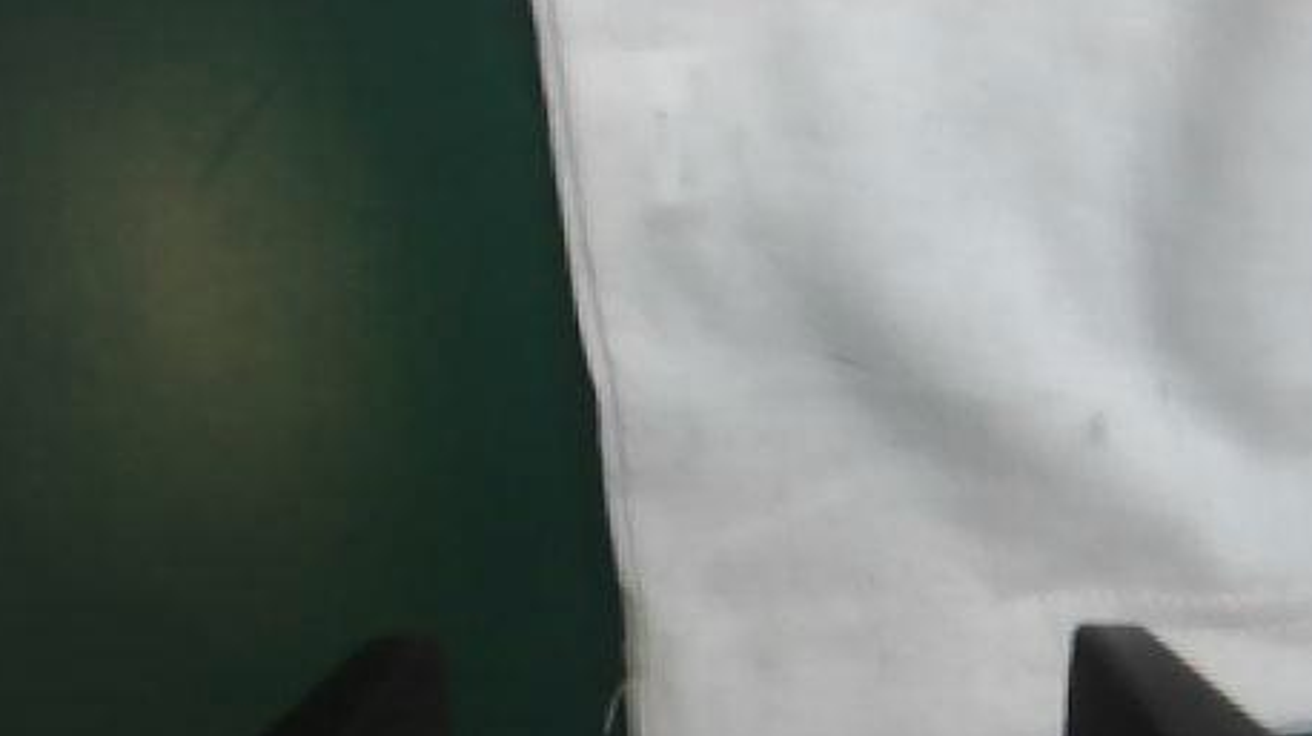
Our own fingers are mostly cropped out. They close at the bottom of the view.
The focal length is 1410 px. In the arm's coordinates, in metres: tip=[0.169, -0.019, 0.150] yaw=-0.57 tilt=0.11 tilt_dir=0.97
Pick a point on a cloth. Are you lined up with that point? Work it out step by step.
Cloth: at (1118, 164)
Where the gripper would land: (754, 454)
Offset right in the image ~ 0.049 m
Offset up in the image ~ 0.037 m
Image right, in the arm's axes = (cos(yaw), sin(yaw)) = (cos(-0.57), sin(-0.57)) = (0.842, -0.540)
Image up, in the arm's axes = (-sin(yaw), cos(yaw)) = (0.540, 0.842)
Move = offset right * image right + offset up * image up = 0.049 * (0.842, -0.540) + 0.037 * (0.540, 0.842) = (0.061, 0.005) m
New position = tip + move = (0.169, -0.019) + (0.061, 0.005) = (0.230, -0.014) m
Length of the move = sqrt(0.061**2 + 0.005**2) = 0.061 m
Lined up (within 0.02 m)? 0.061 >= 0.02, so no
